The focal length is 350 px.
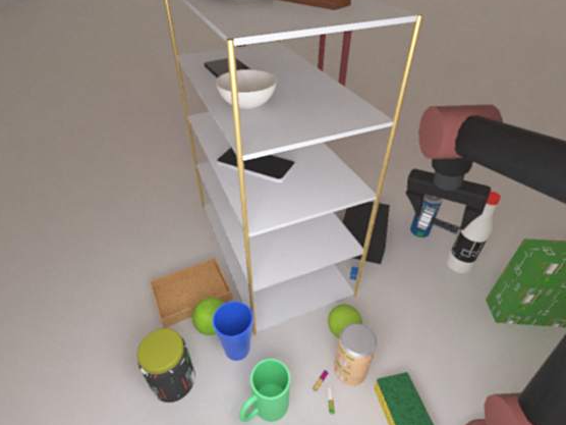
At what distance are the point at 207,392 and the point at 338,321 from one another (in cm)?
29.4

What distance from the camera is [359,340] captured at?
64.5cm

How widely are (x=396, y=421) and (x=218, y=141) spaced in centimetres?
65.1

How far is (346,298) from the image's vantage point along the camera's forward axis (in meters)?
0.855

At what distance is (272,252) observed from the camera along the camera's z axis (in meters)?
0.753

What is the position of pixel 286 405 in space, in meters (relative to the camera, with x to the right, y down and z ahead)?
(0.006, 0.344, 0.643)

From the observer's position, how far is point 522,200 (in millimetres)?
1136

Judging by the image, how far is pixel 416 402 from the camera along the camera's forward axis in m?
0.649

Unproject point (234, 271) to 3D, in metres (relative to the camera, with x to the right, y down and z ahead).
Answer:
(-0.124, 0.151, 0.903)

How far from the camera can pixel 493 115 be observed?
1.715 feet

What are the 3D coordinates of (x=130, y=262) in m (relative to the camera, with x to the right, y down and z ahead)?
(-0.405, 0.133, 0.930)

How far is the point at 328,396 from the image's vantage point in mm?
682

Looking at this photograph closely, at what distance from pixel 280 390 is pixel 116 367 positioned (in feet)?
1.113

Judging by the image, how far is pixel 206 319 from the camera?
2.410 feet

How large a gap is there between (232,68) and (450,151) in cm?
34.7

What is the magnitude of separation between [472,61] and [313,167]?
6.265 ft

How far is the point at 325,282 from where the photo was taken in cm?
88.1

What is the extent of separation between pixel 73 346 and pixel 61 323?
7.4cm
